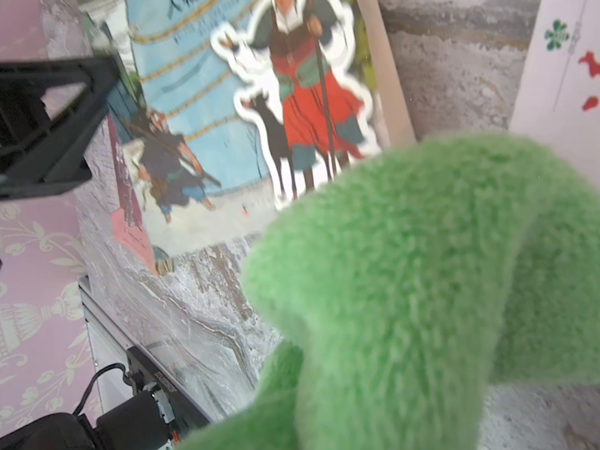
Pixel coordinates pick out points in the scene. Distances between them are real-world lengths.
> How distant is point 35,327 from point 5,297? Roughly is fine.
0.07m
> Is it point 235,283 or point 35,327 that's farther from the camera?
Point 35,327
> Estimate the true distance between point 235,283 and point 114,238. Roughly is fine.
0.25m
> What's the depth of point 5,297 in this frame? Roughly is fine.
0.65m
